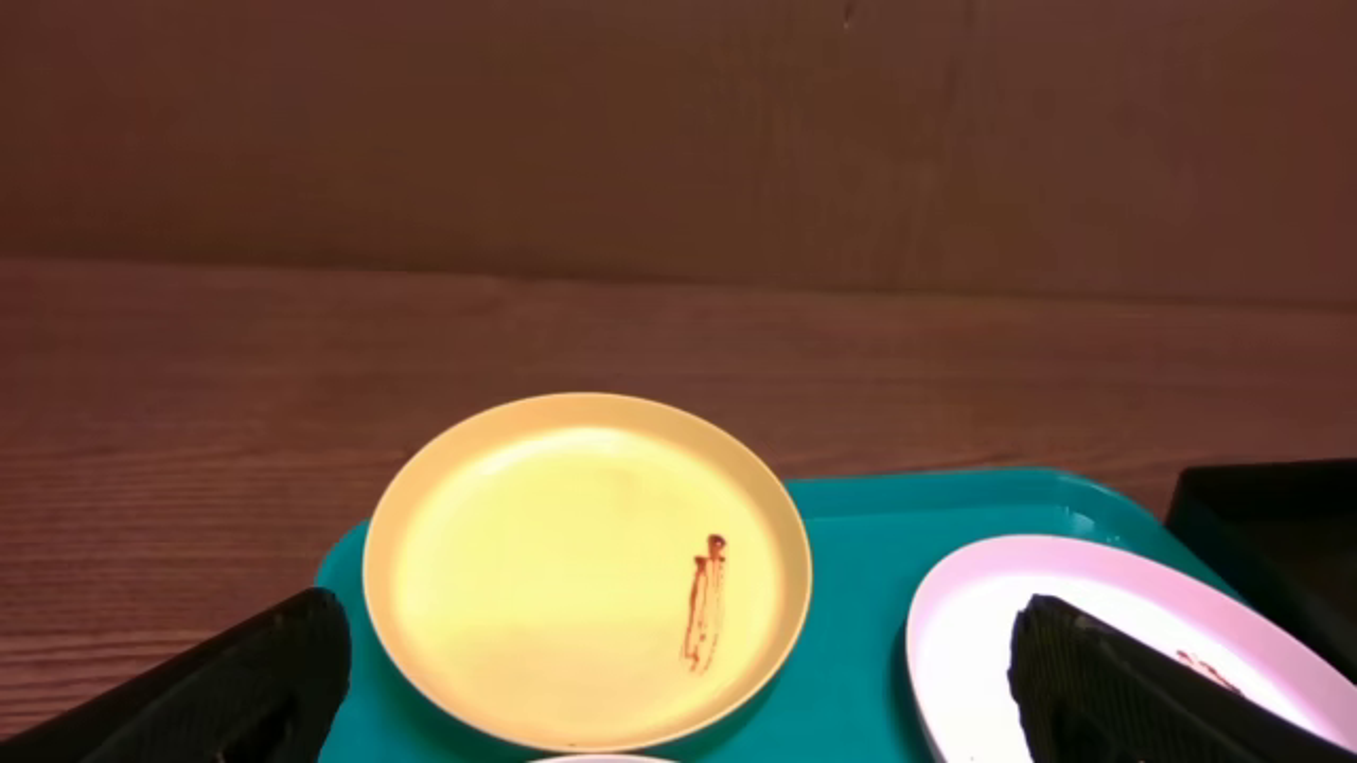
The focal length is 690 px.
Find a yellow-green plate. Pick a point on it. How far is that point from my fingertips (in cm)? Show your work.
Where the fingertips would meet: at (674, 627), depth ≈ 9.5 cm
Yellow-green plate: at (588, 562), depth ≈ 30.7 cm
Ahead = object depth - fingertip depth = 30.7 - 9.5 = 21.2 cm
Right of the fingertips ≈ -4.1 cm
Down from the fingertips ≈ 4.6 cm
Distance = √(ahead² + right² + down²) = √(21.2² + (-4.1)² + 4.6²) = 22.1 cm
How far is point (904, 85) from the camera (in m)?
0.541
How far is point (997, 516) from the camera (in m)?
0.372
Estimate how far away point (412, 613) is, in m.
0.270
